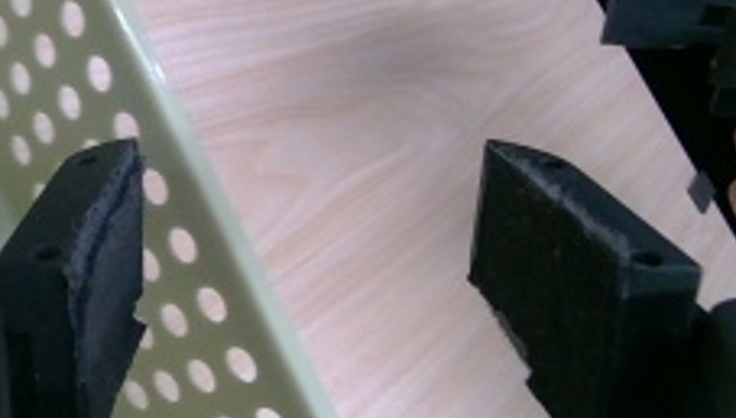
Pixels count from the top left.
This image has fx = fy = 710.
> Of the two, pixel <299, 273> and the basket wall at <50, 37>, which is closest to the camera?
the basket wall at <50, 37>
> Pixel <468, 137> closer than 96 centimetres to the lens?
Yes
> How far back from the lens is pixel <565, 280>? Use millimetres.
Close to 86 millimetres.
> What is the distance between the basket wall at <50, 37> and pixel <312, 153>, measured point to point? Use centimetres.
15.2 centimetres
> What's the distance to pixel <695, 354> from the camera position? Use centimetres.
It's about 7.7 centimetres away.
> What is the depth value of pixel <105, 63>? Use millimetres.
Around 155 millimetres.
